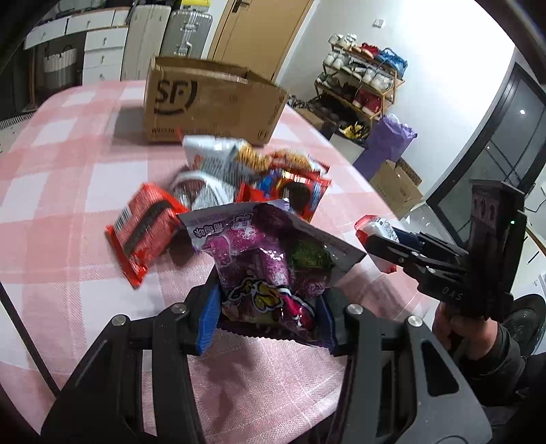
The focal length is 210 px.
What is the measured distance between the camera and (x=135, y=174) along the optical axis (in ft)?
0.720

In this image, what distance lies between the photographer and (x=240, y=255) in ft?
0.329

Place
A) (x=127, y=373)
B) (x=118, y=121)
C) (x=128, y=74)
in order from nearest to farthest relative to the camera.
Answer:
(x=127, y=373), (x=118, y=121), (x=128, y=74)

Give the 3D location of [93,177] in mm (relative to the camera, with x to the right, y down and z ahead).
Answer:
(-209, -51, 190)

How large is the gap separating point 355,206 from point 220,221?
307mm

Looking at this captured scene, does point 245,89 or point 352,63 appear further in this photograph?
point 352,63

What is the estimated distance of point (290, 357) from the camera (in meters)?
0.154

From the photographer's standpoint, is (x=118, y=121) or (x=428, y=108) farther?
(x=428, y=108)

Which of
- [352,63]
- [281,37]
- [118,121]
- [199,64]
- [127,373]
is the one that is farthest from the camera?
[281,37]

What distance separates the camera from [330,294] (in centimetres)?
9.3

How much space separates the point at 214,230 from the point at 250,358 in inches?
4.35

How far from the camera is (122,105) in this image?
0.308 metres

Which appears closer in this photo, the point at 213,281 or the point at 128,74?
the point at 213,281

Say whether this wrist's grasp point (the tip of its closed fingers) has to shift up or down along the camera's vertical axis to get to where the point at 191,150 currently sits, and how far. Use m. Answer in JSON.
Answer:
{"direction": "up", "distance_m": 0.108}

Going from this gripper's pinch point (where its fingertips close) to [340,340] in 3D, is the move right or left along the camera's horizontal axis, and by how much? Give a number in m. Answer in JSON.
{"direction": "right", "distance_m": 0.028}

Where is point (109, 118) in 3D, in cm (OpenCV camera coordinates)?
(-28.1, -18.1, 27.1)

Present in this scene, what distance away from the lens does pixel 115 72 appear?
104.3 cm

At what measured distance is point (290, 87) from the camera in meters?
2.285

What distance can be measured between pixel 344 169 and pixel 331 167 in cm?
4.7

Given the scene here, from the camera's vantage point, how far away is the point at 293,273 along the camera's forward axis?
3.91 inches

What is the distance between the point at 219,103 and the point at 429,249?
0.333 metres

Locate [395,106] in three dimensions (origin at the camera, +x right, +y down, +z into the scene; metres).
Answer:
(1.116, -0.976, 1.408)

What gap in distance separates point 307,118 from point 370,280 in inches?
63.70

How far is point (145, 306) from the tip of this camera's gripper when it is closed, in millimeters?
104

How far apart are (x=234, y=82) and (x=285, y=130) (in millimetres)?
210

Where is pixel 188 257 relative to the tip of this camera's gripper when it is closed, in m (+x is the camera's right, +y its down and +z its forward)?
(-0.072, 0.000, 0.054)

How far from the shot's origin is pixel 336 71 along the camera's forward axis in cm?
145.4
